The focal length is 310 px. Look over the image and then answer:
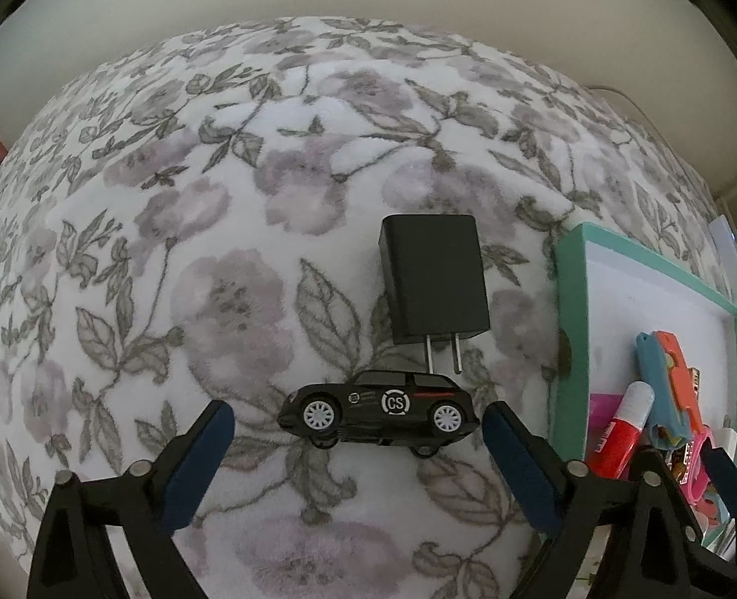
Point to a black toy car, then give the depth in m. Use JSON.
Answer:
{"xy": [380, 413], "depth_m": 0.100}

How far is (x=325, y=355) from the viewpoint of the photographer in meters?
0.135

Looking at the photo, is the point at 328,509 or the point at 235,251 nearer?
the point at 328,509

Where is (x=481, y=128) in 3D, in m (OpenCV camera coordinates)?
(0.083, -0.125, 0.189)

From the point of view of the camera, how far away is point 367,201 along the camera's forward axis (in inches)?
6.37

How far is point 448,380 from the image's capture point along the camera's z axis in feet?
0.372

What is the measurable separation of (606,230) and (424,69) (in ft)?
0.651

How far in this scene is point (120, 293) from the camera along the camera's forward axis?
13.8cm

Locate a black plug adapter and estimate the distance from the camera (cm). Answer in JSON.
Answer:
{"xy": [432, 280], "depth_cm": 12.0}

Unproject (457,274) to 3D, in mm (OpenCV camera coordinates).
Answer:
(36, -10, 122)

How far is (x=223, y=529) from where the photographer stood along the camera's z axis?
0.103m

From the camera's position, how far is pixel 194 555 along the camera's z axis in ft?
0.313

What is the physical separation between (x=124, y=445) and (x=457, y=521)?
0.173 meters

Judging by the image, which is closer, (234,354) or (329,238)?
(234,354)

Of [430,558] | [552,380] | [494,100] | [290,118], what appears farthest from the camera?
[494,100]

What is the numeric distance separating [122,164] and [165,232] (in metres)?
0.083

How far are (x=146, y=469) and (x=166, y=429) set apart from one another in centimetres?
7.4

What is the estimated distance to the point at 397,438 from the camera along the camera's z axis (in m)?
0.103

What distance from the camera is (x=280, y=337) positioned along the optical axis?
13.6 centimetres
